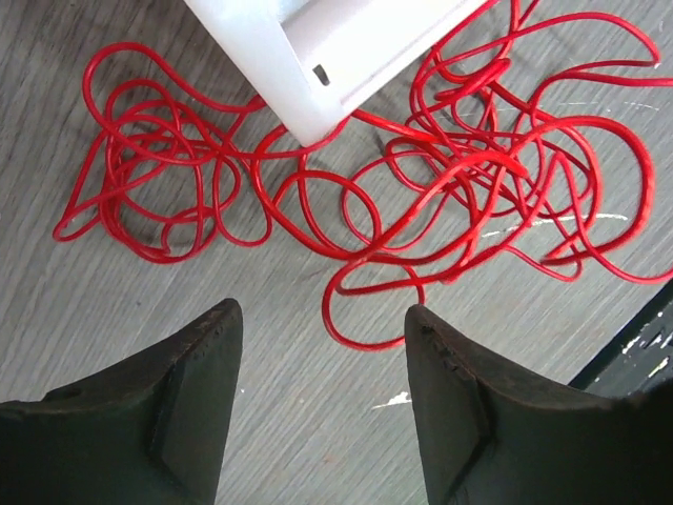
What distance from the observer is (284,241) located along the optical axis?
0.18 m

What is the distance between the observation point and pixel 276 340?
7.84 inches

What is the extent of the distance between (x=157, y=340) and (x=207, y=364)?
88 millimetres

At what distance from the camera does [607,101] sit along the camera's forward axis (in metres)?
0.19

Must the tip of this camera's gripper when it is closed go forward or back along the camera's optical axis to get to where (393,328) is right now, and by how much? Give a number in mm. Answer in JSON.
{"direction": "forward", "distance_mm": 66}

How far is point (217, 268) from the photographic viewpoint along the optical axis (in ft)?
0.58

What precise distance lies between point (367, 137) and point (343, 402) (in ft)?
0.44

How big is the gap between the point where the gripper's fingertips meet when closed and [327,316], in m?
0.04

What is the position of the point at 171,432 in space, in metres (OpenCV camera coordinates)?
(-0.031, 0.034, 0.083)

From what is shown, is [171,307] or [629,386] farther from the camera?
[629,386]

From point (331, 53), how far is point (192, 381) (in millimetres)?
82

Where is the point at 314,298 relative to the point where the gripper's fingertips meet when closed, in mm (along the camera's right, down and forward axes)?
(-4, 1, 45)

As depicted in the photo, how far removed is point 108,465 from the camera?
0.197 feet

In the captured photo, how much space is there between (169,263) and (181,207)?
2.1 centimetres

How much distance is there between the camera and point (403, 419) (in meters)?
0.25

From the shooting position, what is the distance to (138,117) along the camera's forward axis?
0.455ft

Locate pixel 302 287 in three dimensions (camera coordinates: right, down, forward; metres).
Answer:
(-0.014, 0.015, 0.190)

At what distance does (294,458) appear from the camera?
238 millimetres

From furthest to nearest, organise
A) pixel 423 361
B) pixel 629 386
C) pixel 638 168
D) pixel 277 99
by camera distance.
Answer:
pixel 629 386, pixel 638 168, pixel 423 361, pixel 277 99

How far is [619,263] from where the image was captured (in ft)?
0.78

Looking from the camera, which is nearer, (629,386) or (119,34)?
(119,34)

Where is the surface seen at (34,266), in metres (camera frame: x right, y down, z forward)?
(-0.106, 0.005, 0.156)

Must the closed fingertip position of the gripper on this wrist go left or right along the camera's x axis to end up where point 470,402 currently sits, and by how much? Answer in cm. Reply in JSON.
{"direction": "right", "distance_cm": 2.9}

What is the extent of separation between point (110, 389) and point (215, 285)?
0.10m

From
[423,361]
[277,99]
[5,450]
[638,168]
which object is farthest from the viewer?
[638,168]

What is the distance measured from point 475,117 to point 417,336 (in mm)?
96

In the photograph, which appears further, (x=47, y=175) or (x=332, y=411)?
(x=332, y=411)
